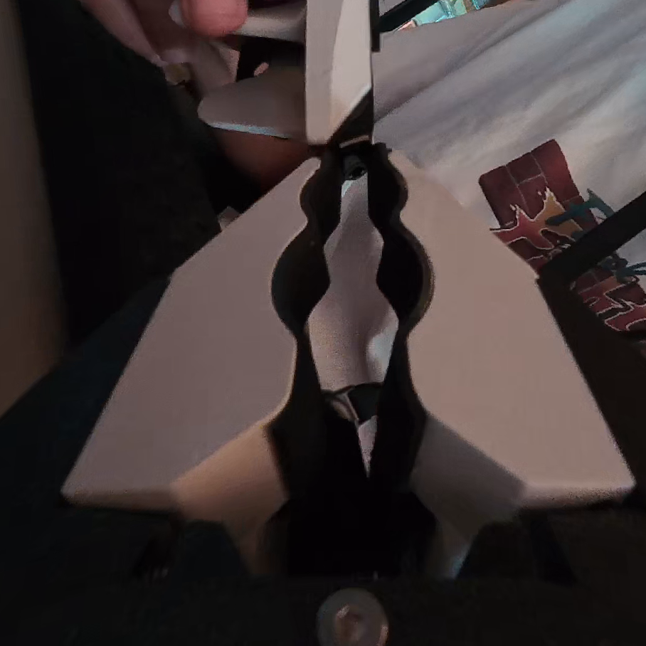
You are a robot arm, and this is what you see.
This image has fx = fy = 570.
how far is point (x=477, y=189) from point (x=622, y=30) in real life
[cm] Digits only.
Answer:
12.8
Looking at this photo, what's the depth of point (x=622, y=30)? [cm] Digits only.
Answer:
29.2
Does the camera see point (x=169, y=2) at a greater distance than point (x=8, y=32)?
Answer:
Nope
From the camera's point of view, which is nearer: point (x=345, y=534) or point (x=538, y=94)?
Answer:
point (x=345, y=534)
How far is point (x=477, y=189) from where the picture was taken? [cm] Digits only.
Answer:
29.7
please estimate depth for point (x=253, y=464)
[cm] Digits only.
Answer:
7.2
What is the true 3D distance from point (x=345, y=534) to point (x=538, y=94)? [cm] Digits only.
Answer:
25.4
